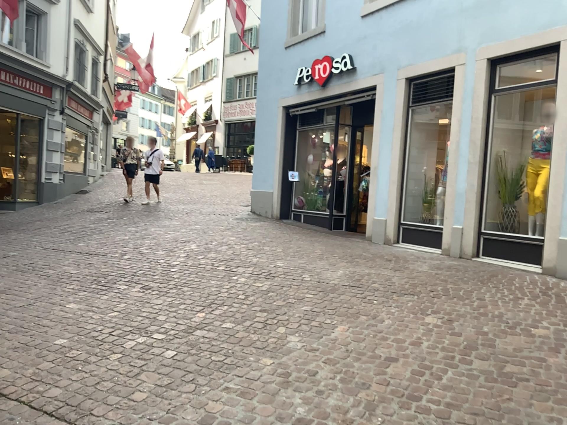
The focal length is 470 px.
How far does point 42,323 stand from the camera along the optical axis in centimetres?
391

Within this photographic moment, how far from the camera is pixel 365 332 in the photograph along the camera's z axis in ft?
11.8

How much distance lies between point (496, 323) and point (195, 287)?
9.13 feet

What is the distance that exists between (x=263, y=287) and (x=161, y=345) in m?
1.52

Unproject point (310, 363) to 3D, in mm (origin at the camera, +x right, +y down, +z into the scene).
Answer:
(203, 979, 3084)

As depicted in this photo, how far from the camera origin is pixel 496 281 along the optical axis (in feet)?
16.1

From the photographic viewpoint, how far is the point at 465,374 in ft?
9.52

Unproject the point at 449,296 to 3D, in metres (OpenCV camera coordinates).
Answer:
(1.59, 0.78, 4.42)

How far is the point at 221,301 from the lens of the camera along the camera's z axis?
14.4 feet

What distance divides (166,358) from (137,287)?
1809 mm

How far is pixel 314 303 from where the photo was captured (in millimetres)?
4285

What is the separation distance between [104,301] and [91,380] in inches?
64.5

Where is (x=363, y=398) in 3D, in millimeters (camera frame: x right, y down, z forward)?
(468, 1032, 2629)

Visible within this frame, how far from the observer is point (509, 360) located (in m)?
3.07

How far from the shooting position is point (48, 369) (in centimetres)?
307

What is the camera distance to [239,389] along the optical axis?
275 cm
